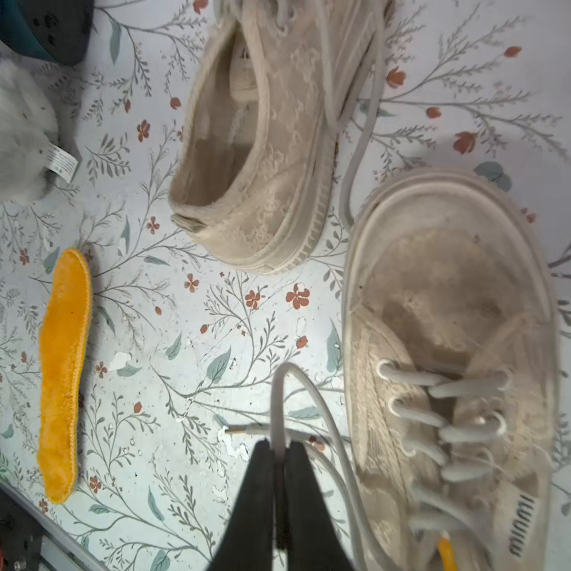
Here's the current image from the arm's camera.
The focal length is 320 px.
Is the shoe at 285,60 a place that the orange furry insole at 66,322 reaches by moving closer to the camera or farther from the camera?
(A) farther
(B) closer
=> (B) closer
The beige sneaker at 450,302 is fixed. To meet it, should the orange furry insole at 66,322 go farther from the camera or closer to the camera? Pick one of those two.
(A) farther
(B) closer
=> (B) closer
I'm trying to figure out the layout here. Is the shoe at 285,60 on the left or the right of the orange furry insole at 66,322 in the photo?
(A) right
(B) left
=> (A) right
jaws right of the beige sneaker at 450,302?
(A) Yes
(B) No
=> (B) No
